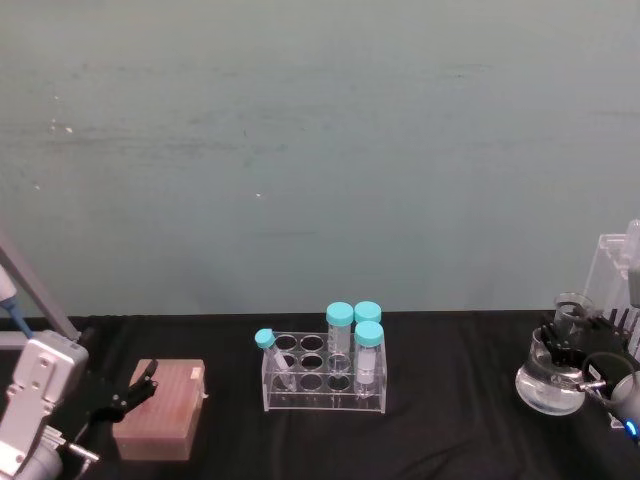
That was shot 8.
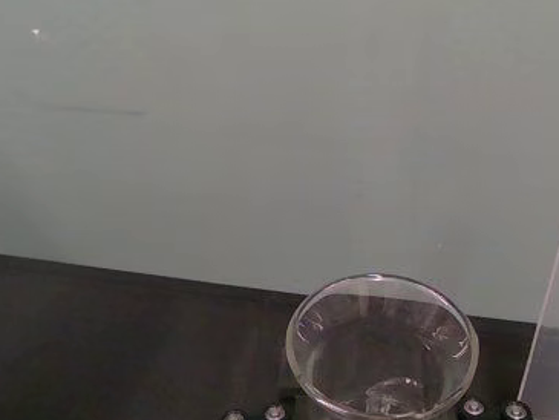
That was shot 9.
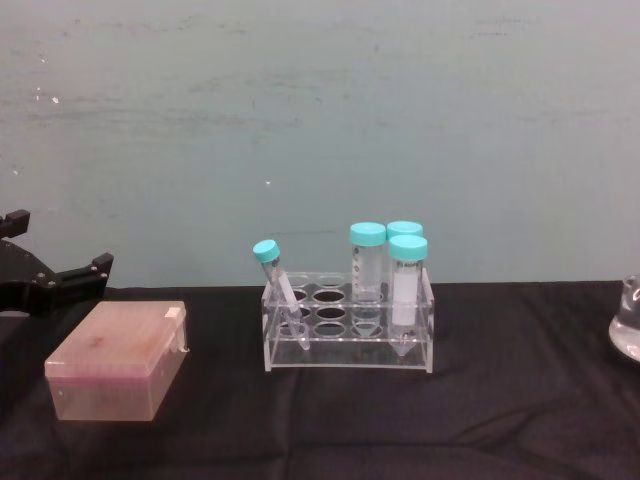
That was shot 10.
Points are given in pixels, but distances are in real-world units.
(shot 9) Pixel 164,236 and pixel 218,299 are 398mm apart.
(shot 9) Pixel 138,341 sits 362mm from the camera.
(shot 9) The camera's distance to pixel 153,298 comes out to 387mm.
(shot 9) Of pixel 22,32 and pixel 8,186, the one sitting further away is pixel 8,186.
